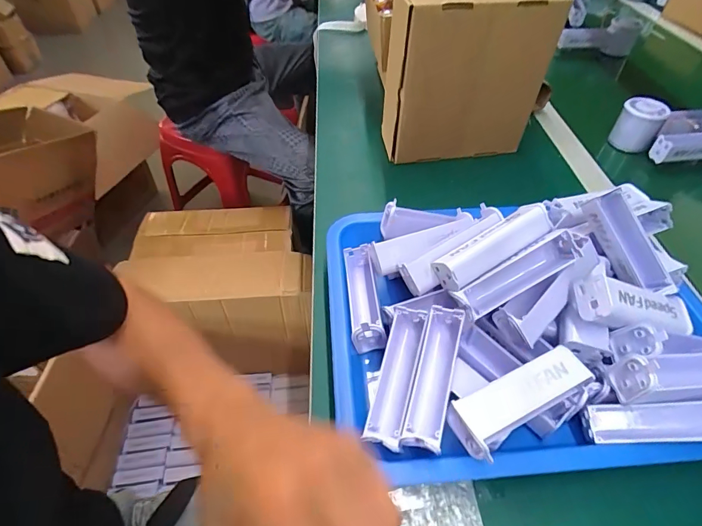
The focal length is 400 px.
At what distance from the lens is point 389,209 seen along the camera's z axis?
0.411 meters

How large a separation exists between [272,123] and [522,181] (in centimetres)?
68.4

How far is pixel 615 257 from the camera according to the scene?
0.360 meters

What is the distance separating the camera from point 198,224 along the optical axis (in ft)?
3.334

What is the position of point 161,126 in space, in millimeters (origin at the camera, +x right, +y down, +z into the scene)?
(-563, -406, 1198)

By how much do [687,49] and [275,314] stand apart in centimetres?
113.4

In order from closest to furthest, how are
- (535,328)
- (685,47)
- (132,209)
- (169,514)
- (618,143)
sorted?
(535,328) → (169,514) → (618,143) → (685,47) → (132,209)

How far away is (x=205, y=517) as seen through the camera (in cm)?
19.1

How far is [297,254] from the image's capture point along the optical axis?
37.17 inches

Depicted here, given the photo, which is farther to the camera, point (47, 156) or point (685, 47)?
point (47, 156)

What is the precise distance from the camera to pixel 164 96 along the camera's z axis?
3.513ft

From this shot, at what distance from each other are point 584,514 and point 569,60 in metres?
0.905

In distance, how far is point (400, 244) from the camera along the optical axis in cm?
37.1

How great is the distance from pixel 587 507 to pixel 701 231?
2.806 feet

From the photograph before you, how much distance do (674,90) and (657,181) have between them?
0.626 meters

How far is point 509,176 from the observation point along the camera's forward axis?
579 mm

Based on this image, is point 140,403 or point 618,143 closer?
point 618,143

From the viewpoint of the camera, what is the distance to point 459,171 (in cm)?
57.1

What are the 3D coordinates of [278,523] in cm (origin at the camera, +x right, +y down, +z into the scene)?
(-3.1, 11.3, 17.4)

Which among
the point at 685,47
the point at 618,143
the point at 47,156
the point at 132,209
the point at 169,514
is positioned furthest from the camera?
the point at 132,209

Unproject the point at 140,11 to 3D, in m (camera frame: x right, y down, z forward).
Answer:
(-0.479, -0.575, 0.919)

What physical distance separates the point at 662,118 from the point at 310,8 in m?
1.408

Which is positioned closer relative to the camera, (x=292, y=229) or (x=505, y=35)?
(x=505, y=35)
